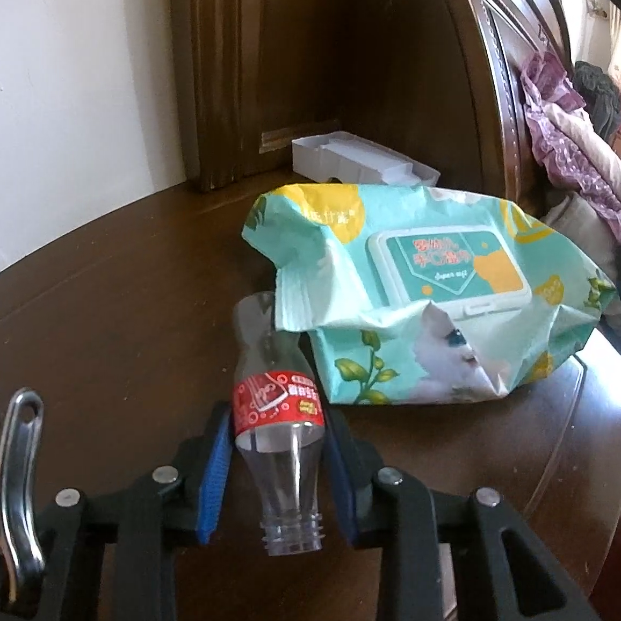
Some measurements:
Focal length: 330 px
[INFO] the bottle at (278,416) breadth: 2.8 centimeters
